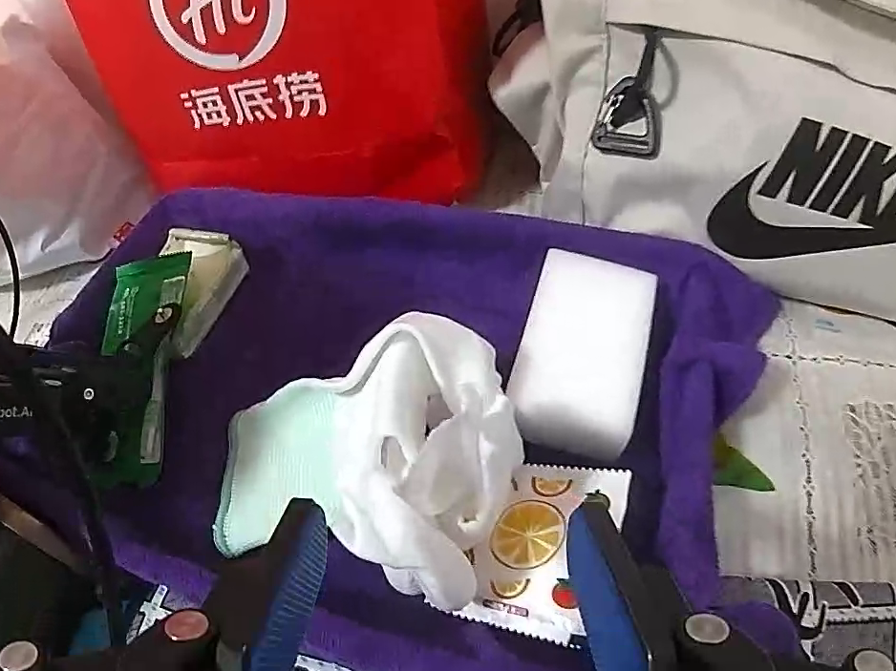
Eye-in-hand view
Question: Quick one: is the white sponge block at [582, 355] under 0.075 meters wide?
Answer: Yes

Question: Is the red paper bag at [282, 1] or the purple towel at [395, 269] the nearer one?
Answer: The red paper bag

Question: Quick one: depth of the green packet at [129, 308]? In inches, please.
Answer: 11.0 inches

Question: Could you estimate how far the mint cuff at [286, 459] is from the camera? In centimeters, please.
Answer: 22.1 centimeters

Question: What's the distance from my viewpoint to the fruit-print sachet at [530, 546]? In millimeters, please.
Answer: 195 millimeters

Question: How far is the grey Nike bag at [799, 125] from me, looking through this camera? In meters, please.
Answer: 0.210 meters

